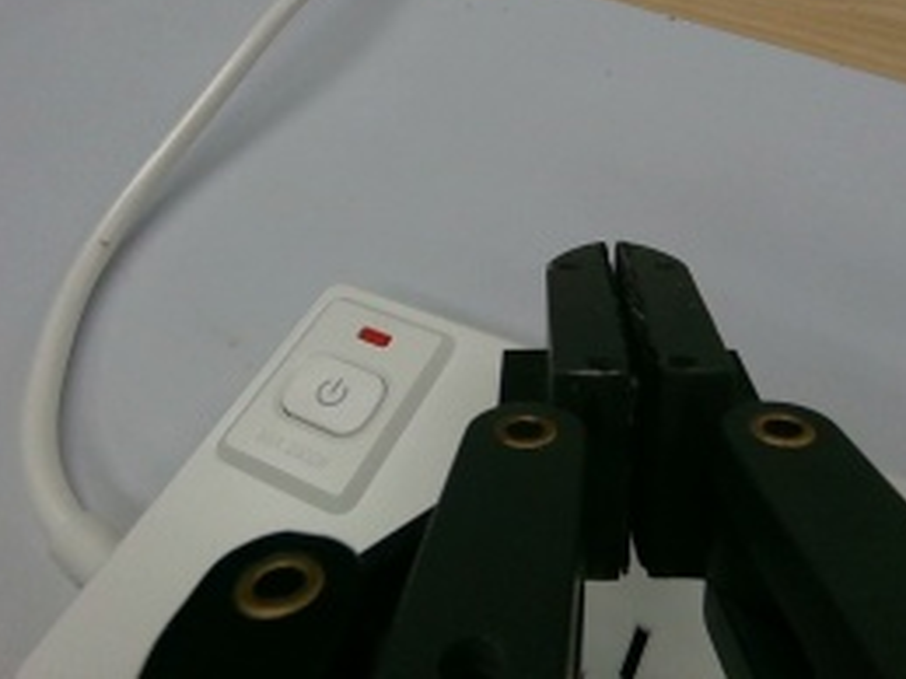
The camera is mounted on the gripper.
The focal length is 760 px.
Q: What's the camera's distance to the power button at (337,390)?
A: Roughly 137 mm.
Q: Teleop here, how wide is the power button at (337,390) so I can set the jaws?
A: That'd be about 12 mm.
